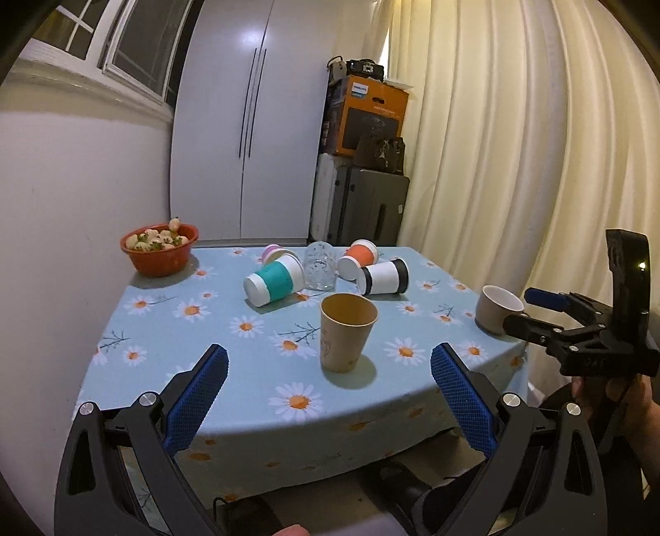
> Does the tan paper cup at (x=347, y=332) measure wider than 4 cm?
yes
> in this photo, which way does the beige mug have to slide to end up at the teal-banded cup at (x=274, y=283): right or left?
left
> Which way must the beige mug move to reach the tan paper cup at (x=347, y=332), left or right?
left
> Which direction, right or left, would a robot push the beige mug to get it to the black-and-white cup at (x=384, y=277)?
left
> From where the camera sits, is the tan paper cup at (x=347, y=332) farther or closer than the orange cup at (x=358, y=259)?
closer
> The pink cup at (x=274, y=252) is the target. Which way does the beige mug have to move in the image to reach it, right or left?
left
